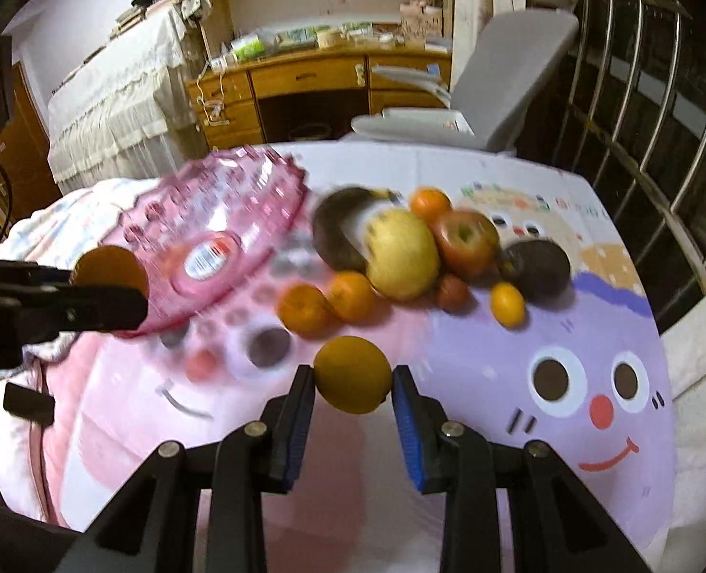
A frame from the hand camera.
[INFO] distance camera to point <460, 458>: 2.5in
[INFO] true distance point <311, 109> to point <209, 195>: 54.9in
[INFO] which farther point <438, 150> vs point <481, 254>: point <438, 150>
[INFO] depth to point <521, 312>: 8.6in
[INFO] camera-to-point <311, 109> distance: 56.3in
[INFO] lens-to-point <209, 195> distance: 13.7in
[INFO] camera range to point <202, 223>: 13.6in
[INFO] dist point <438, 150> to point <202, 223>: 14.6in
